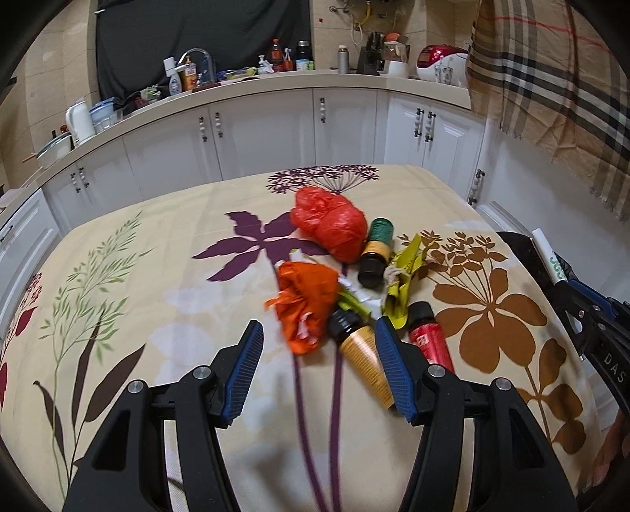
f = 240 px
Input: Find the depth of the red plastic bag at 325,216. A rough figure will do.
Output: 21 centimeters
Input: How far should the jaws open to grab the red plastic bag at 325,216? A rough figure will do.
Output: 5 centimeters
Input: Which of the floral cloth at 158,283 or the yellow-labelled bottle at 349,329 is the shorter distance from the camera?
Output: The yellow-labelled bottle
